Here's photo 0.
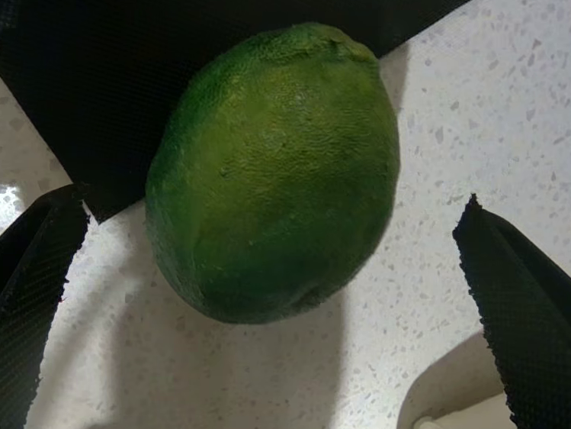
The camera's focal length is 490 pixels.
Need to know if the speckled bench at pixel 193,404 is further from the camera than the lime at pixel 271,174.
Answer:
yep
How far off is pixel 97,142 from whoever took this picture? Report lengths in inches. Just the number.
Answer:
5.0
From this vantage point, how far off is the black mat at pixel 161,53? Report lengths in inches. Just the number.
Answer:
4.9
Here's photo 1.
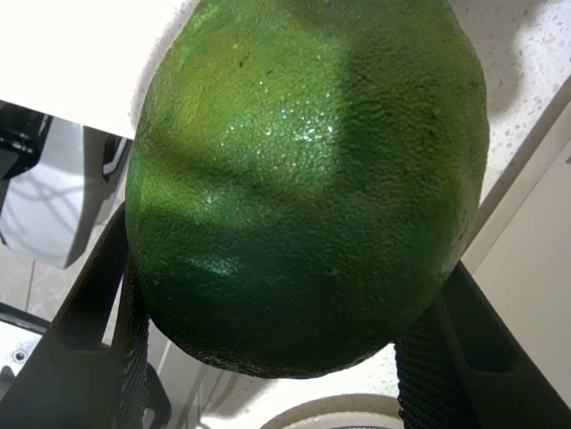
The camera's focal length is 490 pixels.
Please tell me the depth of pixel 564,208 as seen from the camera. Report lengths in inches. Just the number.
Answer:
10.0
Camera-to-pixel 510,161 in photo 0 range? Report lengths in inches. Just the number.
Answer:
8.1
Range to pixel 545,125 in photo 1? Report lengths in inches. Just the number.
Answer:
11.5
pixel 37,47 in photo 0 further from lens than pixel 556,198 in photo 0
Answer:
nope
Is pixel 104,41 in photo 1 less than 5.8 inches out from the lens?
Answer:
nope
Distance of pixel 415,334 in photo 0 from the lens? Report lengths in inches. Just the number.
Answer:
9.1
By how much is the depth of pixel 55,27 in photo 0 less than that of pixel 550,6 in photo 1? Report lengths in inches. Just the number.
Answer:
5.9
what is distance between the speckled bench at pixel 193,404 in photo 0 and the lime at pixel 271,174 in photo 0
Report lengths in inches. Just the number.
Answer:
4.7
